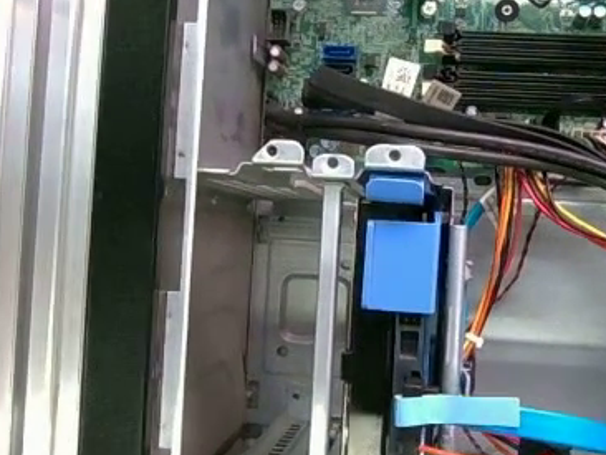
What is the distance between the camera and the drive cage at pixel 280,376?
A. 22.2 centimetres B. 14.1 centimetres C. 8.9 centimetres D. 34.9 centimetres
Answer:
D. 34.9 centimetres
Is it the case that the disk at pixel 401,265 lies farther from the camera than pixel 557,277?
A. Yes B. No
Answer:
B. No
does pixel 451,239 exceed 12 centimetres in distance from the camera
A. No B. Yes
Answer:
B. Yes
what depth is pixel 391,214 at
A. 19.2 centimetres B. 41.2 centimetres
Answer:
A. 19.2 centimetres
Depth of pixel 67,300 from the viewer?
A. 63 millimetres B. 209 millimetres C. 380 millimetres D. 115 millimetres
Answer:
C. 380 millimetres
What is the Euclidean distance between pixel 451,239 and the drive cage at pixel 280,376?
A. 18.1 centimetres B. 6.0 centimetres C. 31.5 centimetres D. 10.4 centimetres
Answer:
A. 18.1 centimetres
